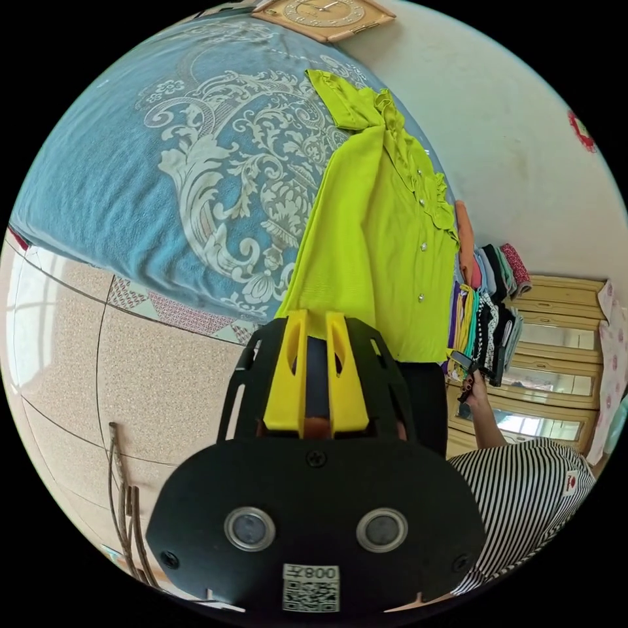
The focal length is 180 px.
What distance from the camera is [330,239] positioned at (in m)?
0.214

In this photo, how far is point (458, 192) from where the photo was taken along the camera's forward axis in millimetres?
818

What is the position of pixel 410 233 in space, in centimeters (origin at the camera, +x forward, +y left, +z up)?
(38.4, -22.8, 20.6)

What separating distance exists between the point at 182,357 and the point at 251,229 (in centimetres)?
67.2

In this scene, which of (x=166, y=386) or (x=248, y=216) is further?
(x=166, y=386)

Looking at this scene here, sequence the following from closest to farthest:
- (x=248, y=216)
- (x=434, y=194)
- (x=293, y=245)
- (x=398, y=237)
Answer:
(x=248, y=216) < (x=293, y=245) < (x=398, y=237) < (x=434, y=194)

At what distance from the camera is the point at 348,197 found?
0.739 ft

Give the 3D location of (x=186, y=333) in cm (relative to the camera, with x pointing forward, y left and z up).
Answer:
(60.0, 49.6, -5.6)

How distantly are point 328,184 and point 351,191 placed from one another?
41mm

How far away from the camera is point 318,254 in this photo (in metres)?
0.207

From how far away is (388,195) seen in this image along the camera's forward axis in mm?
321

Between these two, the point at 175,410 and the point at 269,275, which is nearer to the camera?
the point at 269,275

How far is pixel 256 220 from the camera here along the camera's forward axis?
0.164 metres

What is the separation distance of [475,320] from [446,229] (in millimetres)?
427

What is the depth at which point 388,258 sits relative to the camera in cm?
33.3

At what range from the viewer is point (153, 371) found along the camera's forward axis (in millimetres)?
521

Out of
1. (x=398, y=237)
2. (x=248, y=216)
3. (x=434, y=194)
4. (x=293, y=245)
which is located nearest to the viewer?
(x=248, y=216)

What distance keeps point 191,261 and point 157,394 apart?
28.80 inches

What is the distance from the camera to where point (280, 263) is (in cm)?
19.1

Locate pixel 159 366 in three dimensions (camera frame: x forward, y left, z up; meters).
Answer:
(0.537, 0.598, -0.181)

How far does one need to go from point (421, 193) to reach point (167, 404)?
1182mm

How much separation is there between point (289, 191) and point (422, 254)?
399mm

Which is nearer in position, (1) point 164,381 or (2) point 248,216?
(2) point 248,216
